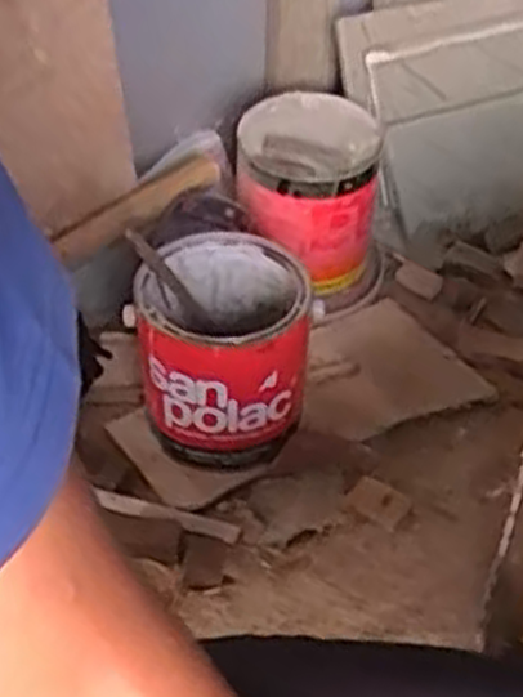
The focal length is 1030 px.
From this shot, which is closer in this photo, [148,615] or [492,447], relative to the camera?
[148,615]

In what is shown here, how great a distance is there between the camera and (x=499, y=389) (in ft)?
3.427

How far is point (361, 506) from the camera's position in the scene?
3.018ft

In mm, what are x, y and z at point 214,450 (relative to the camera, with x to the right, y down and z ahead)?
(-42, 92, 926)

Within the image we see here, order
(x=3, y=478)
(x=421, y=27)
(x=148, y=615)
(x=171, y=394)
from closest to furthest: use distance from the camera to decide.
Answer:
(x=3, y=478) < (x=148, y=615) < (x=171, y=394) < (x=421, y=27)

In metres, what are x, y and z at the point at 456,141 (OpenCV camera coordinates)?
(0.223, -0.235, 1.207)

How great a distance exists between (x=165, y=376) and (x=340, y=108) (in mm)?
402

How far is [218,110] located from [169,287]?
36.4cm

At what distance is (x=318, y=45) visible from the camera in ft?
3.849

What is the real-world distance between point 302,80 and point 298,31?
0.051 metres

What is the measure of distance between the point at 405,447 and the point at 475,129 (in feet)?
1.409

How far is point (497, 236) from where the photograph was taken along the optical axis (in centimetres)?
123.9

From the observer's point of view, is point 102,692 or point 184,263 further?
point 184,263

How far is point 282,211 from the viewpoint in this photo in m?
1.073

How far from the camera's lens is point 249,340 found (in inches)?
33.64

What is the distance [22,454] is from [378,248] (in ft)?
3.158

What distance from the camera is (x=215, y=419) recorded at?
0.895 meters

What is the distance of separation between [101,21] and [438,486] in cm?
52.7

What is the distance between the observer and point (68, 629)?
0.265 meters

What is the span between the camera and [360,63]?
1165 millimetres

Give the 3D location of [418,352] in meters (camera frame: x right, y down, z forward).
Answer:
(0.164, 0.005, 1.081)

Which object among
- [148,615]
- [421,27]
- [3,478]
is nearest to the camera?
[3,478]

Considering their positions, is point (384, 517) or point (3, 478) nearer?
point (3, 478)
